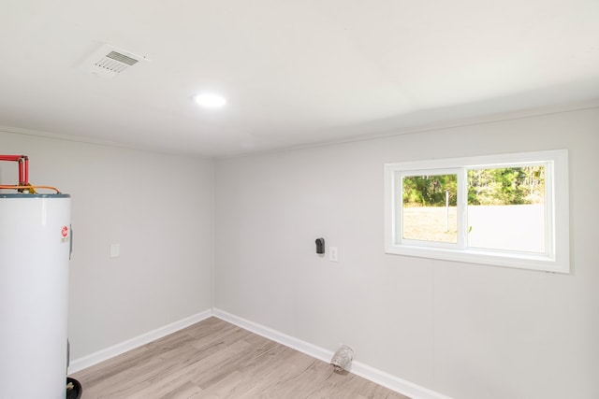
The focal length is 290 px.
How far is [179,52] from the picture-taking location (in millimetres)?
1091

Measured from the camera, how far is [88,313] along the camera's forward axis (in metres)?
2.67

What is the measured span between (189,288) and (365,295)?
7.31 feet

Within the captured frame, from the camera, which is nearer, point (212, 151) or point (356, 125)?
point (356, 125)

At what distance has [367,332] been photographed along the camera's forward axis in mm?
2527

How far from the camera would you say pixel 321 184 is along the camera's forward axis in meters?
2.82

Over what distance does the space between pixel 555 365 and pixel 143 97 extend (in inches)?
115

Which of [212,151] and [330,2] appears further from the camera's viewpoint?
[212,151]

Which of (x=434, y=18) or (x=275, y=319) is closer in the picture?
(x=434, y=18)

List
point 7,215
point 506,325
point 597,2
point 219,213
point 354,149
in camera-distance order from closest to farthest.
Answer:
point 597,2 < point 7,215 < point 506,325 < point 354,149 < point 219,213

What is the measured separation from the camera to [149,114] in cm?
189

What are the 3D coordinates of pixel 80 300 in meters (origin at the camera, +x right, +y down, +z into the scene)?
(-2.01, 0.93, 2.62)

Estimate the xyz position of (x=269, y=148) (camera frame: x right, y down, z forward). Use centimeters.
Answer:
(-32, -55, 305)

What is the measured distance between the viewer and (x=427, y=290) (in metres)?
2.22

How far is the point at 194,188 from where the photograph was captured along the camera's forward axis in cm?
363

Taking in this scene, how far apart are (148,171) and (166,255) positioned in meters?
0.99

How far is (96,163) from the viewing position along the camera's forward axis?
273 cm

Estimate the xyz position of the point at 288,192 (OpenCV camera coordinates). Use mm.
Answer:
(-116, -81, 3082)

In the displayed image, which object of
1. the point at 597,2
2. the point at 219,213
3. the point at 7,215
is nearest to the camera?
the point at 597,2

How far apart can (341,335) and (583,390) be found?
164 centimetres

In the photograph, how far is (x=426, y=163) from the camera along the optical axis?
2225 millimetres

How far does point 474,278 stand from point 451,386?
82 cm

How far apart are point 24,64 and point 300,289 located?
2618mm
